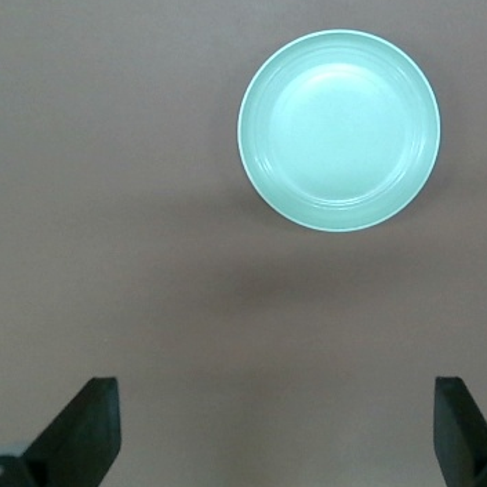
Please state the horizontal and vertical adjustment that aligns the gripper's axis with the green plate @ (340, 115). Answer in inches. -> 1.5 inches right and 4.0 inches up
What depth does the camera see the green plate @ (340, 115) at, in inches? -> ~21.2 inches
